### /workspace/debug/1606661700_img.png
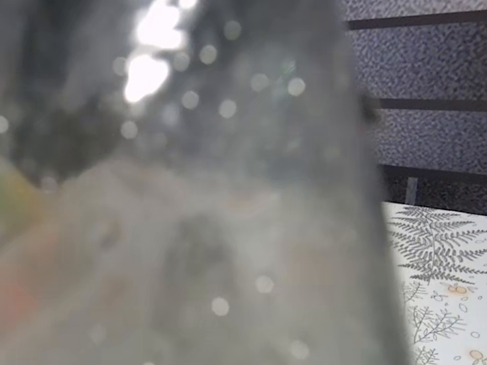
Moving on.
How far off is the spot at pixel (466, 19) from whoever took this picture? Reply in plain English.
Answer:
That's 0.594m.
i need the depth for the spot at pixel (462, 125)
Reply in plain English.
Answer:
0.635m from the camera.
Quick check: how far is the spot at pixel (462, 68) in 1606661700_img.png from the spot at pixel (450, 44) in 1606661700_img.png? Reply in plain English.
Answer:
Close to 0.029m.
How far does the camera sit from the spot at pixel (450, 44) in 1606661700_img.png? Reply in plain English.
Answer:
I'd say 0.607m.
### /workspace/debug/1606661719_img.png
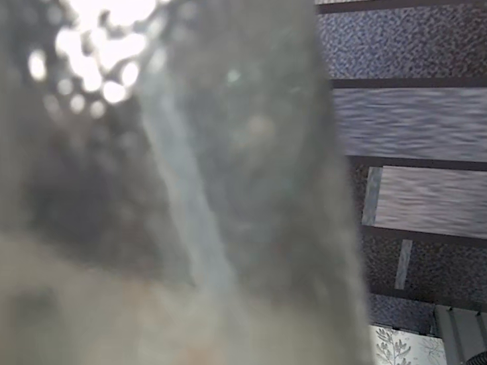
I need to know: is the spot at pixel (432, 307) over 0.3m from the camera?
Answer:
yes
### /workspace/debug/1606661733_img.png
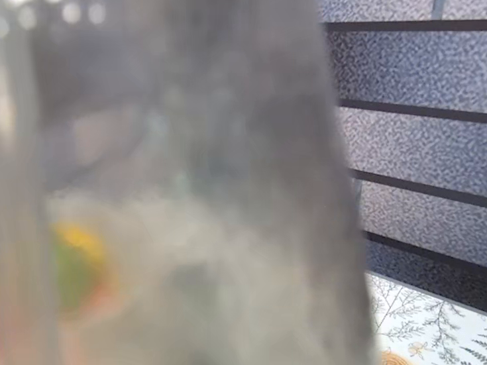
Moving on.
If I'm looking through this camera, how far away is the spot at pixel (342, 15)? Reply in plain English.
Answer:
Roughly 0.646m.
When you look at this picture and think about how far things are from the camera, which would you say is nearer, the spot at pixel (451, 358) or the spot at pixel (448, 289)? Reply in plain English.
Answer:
It looks like the spot at pixel (451, 358) is nearer.
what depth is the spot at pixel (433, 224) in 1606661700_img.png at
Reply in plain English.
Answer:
Roughly 0.572m.
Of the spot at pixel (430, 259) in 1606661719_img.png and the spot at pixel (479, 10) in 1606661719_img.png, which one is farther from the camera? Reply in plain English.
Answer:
The more distant is the spot at pixel (430, 259) in 1606661719_img.png.
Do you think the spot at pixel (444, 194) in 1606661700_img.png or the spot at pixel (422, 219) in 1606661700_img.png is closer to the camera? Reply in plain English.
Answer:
The spot at pixel (422, 219) in 1606661700_img.png is nearer the lens.
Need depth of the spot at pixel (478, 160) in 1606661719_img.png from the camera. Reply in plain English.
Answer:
I'd say 0.632m.
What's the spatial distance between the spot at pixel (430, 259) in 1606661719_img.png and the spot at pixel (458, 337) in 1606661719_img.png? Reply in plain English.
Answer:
About 0.094m apart.
